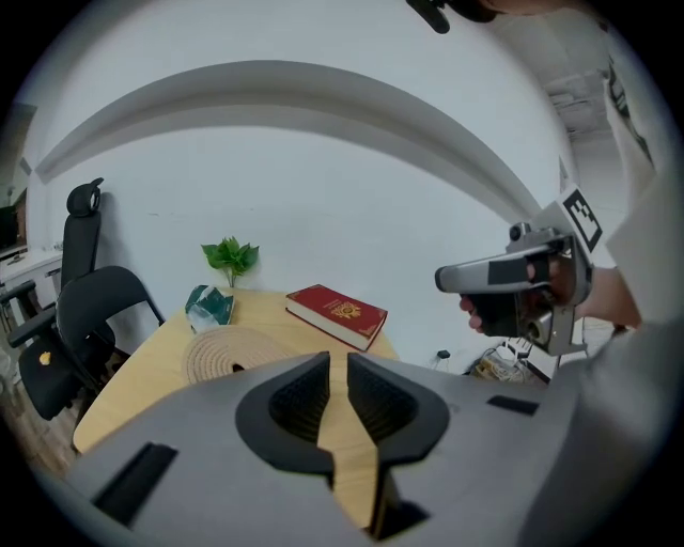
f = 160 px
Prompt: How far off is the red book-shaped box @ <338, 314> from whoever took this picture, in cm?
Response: It's about 43.7 centimeters away.

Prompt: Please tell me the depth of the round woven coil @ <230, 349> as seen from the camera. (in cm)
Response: 21.5 centimeters from the camera.

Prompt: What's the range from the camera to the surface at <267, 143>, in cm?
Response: The camera is 43.6 centimeters from the surface at <267, 143>.

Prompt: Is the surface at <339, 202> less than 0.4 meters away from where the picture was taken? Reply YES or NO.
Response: NO.

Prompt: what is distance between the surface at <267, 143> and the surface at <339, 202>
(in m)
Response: My estimate is 0.331 meters.

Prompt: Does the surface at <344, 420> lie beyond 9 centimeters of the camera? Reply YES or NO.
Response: YES.

